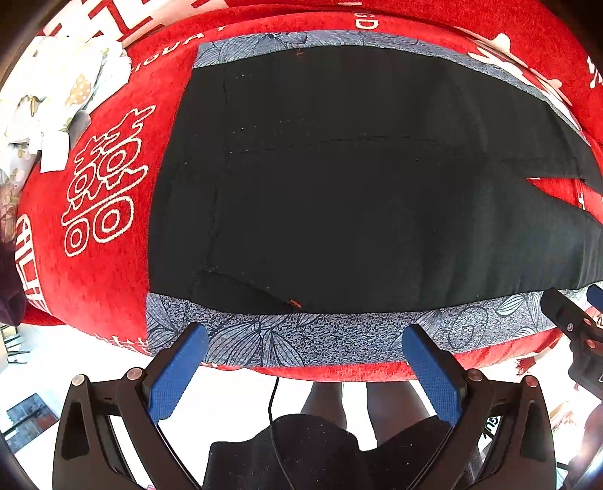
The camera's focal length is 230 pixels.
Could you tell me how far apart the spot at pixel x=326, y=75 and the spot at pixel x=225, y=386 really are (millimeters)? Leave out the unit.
898
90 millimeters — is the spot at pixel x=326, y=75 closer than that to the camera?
no
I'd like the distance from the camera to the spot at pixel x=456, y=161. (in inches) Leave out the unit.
6.0
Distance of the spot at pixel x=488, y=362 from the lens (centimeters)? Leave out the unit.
17.4
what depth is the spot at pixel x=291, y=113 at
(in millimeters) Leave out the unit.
160
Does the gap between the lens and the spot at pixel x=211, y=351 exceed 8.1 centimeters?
yes
